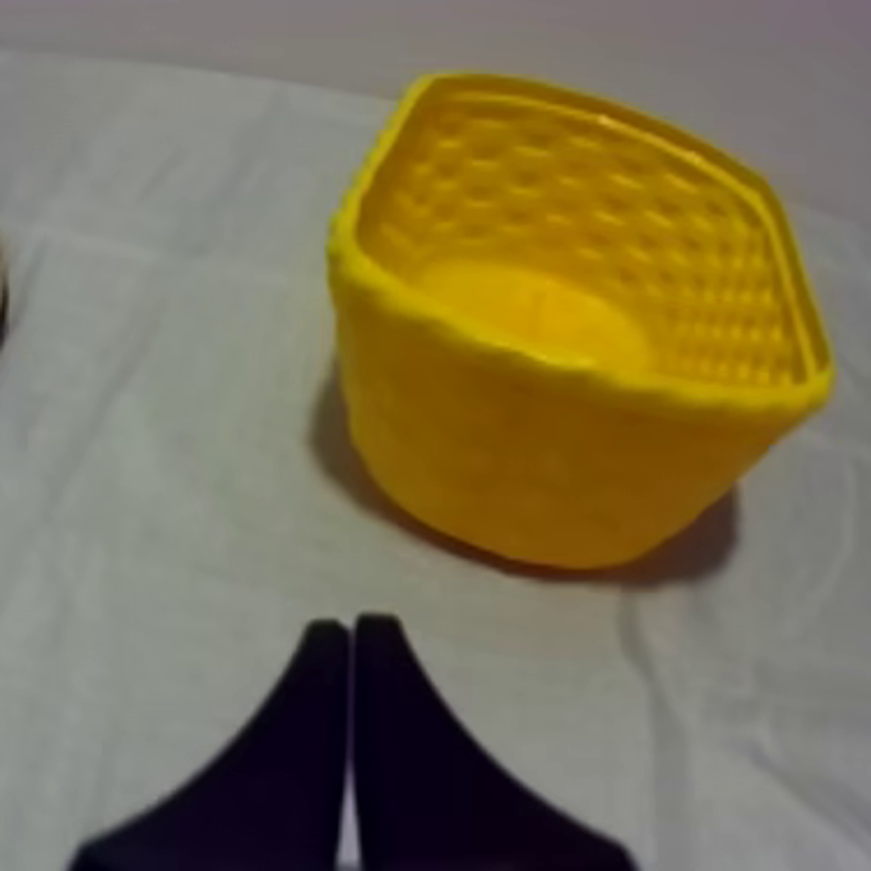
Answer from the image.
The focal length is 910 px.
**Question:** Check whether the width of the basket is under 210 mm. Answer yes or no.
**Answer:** yes

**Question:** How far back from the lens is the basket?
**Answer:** about 282 mm

